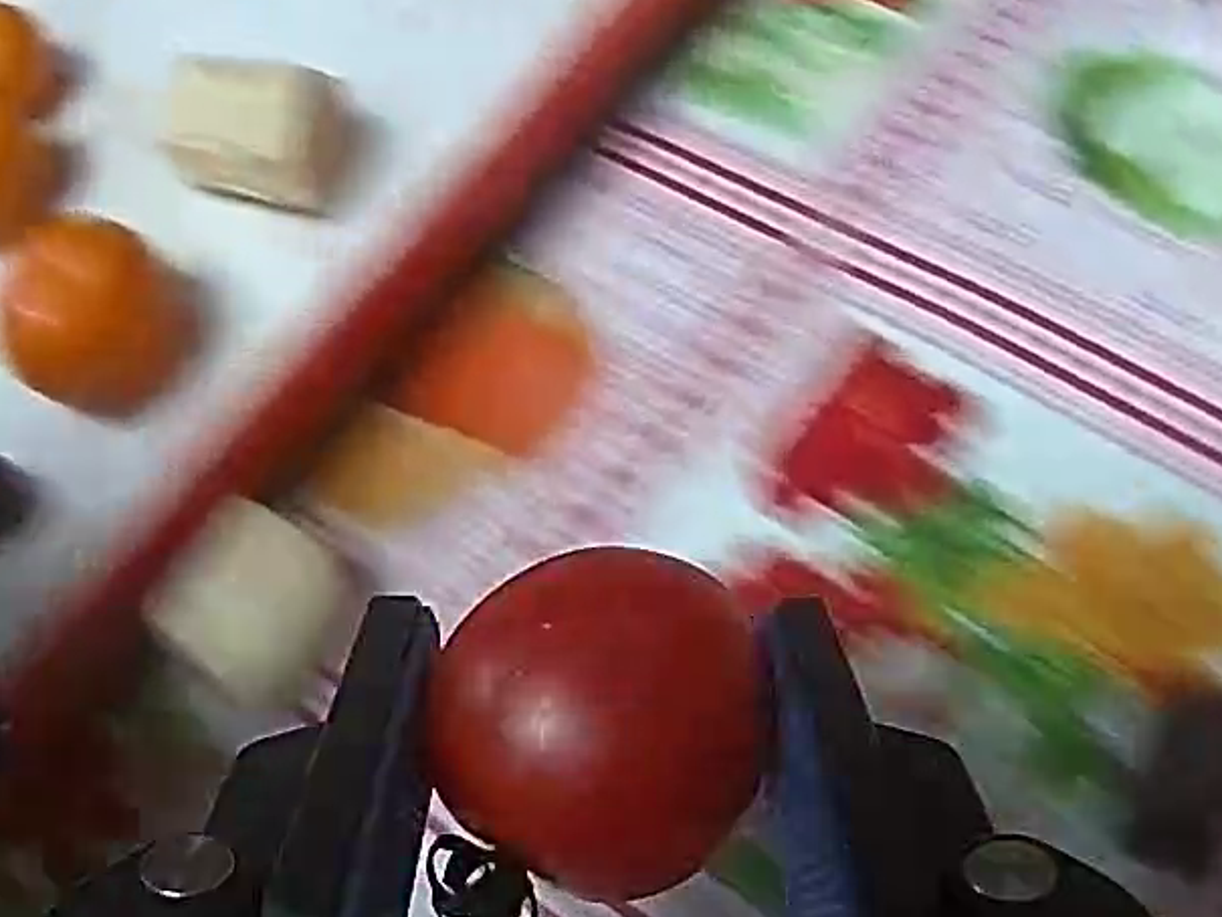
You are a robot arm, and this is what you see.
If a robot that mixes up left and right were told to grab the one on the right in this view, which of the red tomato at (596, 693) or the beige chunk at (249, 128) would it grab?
The beige chunk.
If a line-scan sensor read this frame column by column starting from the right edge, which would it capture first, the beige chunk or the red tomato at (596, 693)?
The red tomato.
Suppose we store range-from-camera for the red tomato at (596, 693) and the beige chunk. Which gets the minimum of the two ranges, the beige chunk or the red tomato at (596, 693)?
The red tomato.
